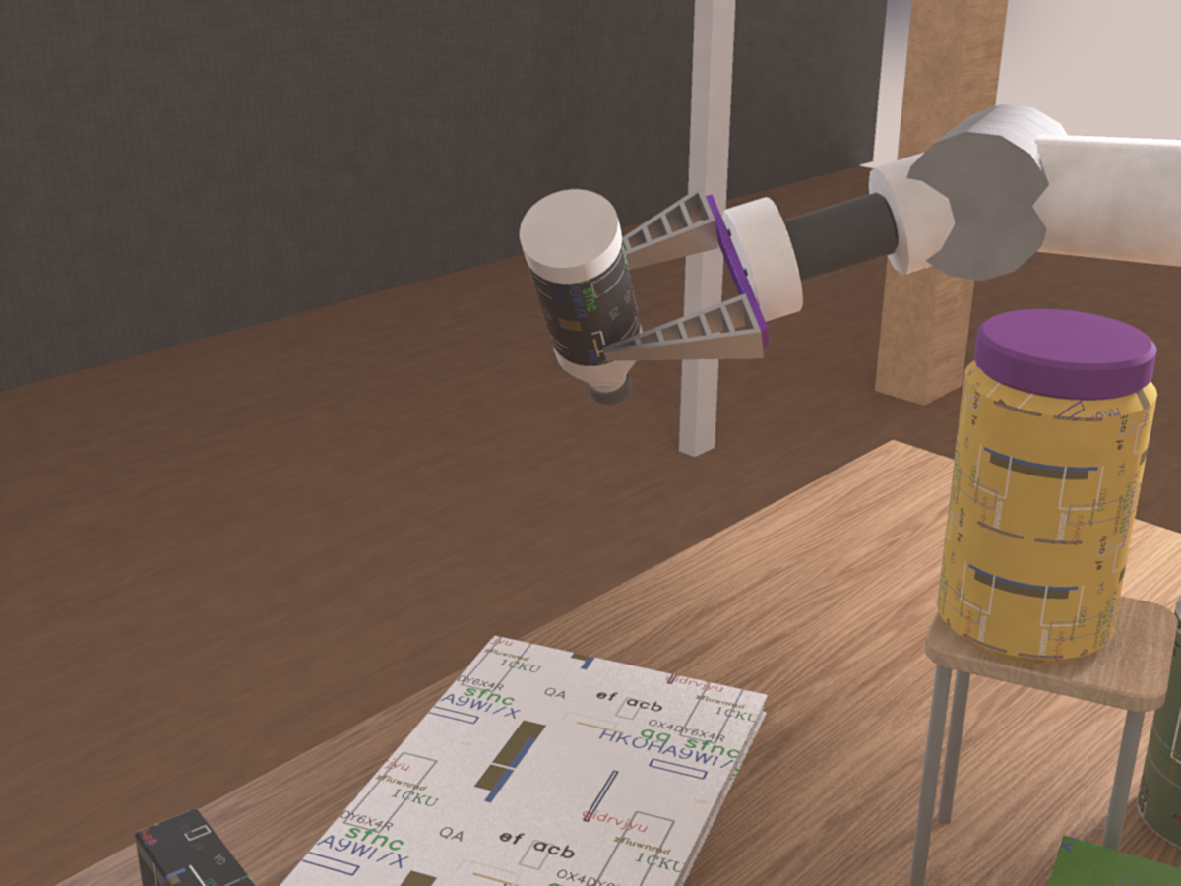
Prompt: Is it the spot at pixel (439,24) or the jar located at (1046,483) that's farther from the camera?
Response: The spot at pixel (439,24)

Prompt: The bottle located at (583,286) — depth (cm)?
Response: Around 85.2 cm

Prompt: Along the viewing direction, how far away is the spot at pixel (3,589) (cm)?
Response: Around 258.8 cm

Prompt: Estimate depth: the spot at pixel (1022,604). (in cm)
Response: Around 57.4 cm

Prompt: How far are the spot at pixel (1022,604) and the spot at pixel (3,589) from each other (cm)?
Response: Around 237.3 cm

Prompt: Tell me the distance from the camera to the spot at pixel (1168,667). (in cm)
Response: Around 58.8 cm

Prompt: please estimate depth for the spot at pixel (570,680)
(in cm)
Response: Around 80.6 cm

Prompt: Looking at this photo, is the spot at pixel (752,790) farther from the camera than the spot at pixel (994,122)? (Y/N)
Response: N

